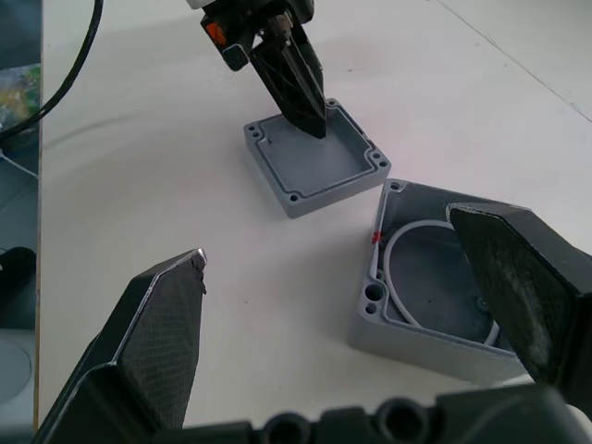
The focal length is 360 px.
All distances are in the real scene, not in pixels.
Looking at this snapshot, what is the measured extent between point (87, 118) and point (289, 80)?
148 millimetres

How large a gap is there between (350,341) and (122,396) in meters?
0.130

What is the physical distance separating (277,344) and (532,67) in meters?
0.361

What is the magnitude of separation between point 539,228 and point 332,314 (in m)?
0.125

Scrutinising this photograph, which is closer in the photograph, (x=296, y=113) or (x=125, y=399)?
(x=125, y=399)

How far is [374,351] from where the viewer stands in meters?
0.173

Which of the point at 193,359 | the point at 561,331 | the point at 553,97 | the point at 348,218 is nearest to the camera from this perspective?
the point at 561,331

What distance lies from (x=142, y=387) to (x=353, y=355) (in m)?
0.128

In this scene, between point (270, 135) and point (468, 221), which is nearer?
point (468, 221)

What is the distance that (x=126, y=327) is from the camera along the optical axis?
6.4 centimetres

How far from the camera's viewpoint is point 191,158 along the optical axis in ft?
0.782

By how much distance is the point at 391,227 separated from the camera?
0.204 meters

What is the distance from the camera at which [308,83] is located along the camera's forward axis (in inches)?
9.10

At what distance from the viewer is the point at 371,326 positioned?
0.148 m

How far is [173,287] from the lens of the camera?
8.1 cm

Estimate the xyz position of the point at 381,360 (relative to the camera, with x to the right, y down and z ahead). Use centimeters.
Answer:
(4.1, 6.8, 17.3)

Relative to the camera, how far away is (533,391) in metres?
0.045

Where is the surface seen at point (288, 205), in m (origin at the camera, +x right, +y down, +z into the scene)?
(-0.005, -0.008, 0.214)

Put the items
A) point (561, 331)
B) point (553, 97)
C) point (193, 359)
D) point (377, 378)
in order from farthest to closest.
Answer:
1. point (553, 97)
2. point (377, 378)
3. point (193, 359)
4. point (561, 331)

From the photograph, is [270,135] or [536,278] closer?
[536,278]

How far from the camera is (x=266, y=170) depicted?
229mm

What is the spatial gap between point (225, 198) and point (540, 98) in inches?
11.46

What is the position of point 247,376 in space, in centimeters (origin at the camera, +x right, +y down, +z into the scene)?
(-2.2, 7.1, 16.3)
